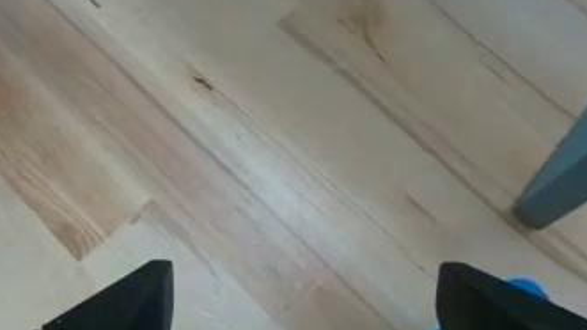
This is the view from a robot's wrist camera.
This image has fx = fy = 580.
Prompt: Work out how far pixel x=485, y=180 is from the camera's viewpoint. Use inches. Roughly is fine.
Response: about 11 in

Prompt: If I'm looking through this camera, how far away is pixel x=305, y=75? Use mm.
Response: about 299 mm

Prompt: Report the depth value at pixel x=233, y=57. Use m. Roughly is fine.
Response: about 0.30 m

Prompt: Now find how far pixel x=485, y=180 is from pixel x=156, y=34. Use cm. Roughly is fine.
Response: about 18 cm

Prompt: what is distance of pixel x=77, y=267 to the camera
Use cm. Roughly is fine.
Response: about 25 cm

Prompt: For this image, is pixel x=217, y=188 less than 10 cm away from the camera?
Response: no

